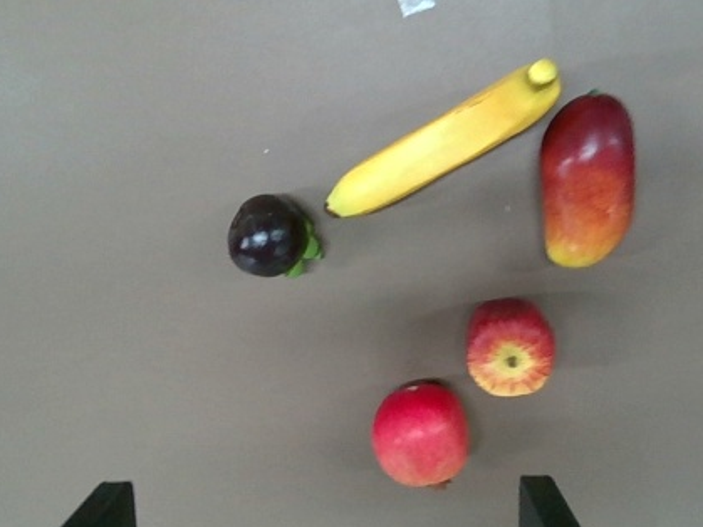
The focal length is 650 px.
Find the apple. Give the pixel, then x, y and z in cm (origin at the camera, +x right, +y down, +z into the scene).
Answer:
[510, 346], at (11.2, 5.8, 45.7)

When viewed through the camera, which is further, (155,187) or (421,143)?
(155,187)

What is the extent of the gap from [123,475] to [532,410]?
0.392 m

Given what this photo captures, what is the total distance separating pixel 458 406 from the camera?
0.520m

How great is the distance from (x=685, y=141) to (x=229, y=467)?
1.556ft

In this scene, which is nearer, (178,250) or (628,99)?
(628,99)

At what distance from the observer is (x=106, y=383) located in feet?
1.993

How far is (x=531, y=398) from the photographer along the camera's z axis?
533mm

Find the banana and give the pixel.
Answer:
(443, 141)

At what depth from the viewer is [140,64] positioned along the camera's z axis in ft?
1.671

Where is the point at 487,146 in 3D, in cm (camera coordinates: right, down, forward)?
(9.4, -8.1, 44.6)

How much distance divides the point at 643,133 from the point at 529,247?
4.56 inches

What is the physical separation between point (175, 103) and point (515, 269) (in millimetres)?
297

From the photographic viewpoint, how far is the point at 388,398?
0.522 m

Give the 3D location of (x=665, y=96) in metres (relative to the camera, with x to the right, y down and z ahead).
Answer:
(0.221, -0.117, 0.445)

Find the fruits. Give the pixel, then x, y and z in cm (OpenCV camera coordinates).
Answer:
(420, 435), at (5.2, 12.9, 48.9)

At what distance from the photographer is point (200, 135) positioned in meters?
0.518

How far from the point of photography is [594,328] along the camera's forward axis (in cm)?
50.5

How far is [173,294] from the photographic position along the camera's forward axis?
1.857 feet

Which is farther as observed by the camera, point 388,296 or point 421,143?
point 388,296
